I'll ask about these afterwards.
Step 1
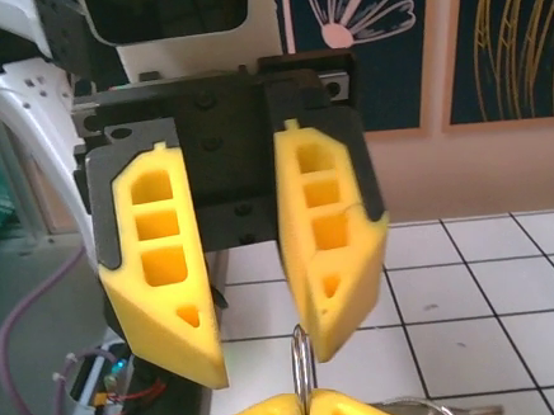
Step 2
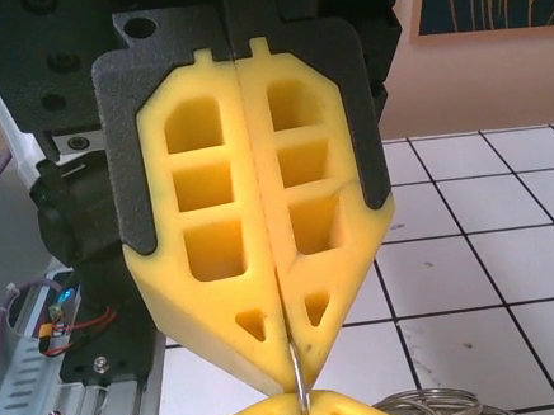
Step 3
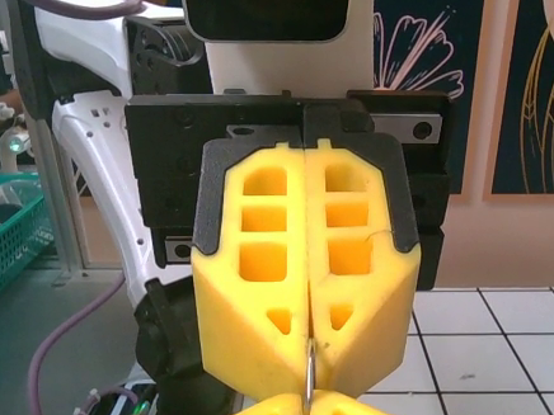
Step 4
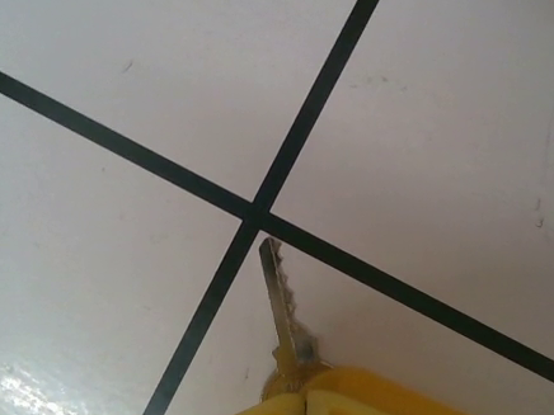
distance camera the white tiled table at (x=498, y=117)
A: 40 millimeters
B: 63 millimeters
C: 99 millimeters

C

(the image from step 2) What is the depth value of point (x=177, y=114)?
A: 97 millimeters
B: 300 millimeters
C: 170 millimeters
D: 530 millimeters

A

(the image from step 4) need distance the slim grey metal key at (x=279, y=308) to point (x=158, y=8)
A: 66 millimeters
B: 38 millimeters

A

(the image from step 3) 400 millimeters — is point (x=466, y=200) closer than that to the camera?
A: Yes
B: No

B

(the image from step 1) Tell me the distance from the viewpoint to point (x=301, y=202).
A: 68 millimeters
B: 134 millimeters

B

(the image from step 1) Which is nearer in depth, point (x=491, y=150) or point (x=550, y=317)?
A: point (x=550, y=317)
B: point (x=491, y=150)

A

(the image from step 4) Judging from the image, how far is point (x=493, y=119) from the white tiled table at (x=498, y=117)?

1 millimeter

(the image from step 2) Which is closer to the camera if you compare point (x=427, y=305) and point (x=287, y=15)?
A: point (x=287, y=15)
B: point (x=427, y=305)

A

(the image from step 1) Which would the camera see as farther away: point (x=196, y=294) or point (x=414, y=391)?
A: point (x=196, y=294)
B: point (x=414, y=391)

B

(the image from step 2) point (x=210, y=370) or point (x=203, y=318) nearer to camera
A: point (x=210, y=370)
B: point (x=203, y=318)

B

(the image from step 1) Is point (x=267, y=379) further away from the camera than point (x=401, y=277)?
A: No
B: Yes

A

